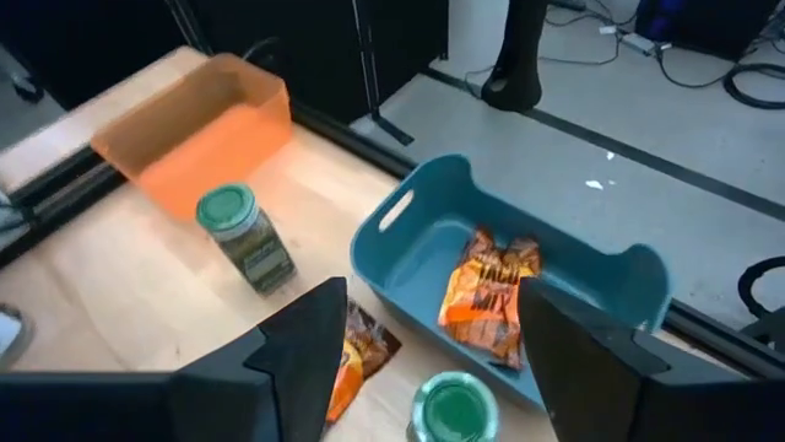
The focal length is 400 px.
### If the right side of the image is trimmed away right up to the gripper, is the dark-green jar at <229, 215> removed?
No

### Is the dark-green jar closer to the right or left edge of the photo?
Left

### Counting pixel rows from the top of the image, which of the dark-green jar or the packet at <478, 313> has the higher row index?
The packet

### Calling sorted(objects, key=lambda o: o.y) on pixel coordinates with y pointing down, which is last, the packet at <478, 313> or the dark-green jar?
The packet

